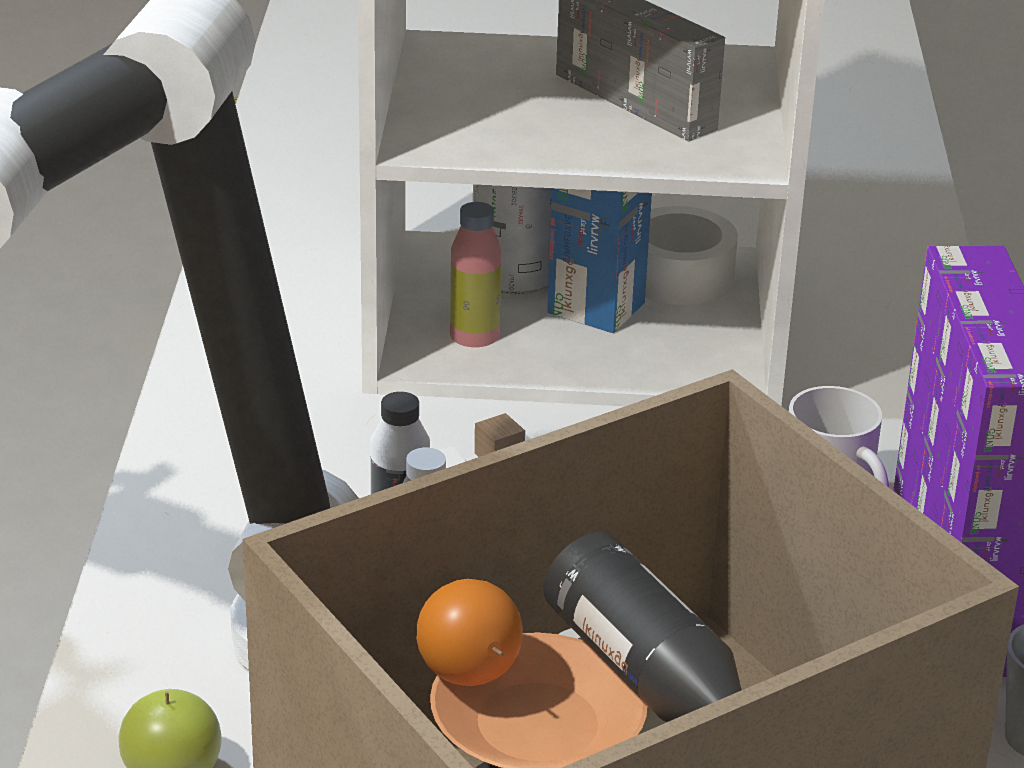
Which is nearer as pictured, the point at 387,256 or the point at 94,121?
the point at 94,121

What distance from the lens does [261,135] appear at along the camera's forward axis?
8.113 feet

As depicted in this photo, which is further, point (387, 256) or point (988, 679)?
point (387, 256)

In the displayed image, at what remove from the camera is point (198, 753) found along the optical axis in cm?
159.7

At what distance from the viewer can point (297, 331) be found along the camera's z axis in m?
2.14

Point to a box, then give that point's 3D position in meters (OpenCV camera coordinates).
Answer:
[969, 407], at (0.325, 0.017, 1.653)

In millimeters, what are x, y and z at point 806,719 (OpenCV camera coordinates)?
(181, 206, 1426)

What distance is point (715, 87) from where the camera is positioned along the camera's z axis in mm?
1978

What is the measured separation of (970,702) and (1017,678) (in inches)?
5.36

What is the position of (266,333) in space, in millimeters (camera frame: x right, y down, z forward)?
(-169, -35, 1599)

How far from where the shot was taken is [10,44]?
14.750 ft

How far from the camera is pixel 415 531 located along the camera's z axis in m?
1.58

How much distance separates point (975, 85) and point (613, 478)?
2.97 metres

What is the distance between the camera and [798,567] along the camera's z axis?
5.496 feet

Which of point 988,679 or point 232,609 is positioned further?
point 232,609

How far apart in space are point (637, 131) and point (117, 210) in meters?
2.10

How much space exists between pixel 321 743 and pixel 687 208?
0.89 m

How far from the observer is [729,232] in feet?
7.20
